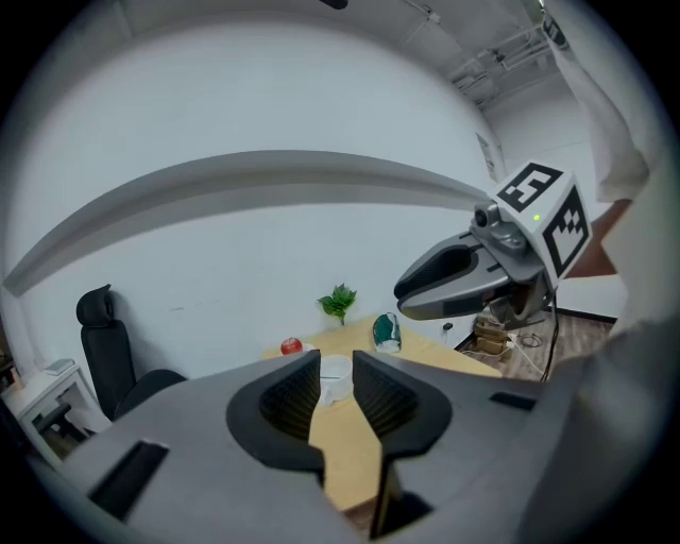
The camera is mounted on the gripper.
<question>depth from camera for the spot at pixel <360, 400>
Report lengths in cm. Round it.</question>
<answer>9 centimetres, roughly.</answer>
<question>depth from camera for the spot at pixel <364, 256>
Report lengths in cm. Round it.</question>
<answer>80 centimetres, roughly.</answer>
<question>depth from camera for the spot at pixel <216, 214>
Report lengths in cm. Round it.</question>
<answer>53 centimetres, roughly.</answer>
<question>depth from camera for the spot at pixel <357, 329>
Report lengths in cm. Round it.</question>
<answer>72 centimetres, roughly.</answer>
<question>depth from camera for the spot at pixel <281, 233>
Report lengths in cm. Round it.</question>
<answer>64 centimetres, roughly.</answer>
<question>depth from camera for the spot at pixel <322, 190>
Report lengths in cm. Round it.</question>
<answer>69 centimetres, roughly.</answer>
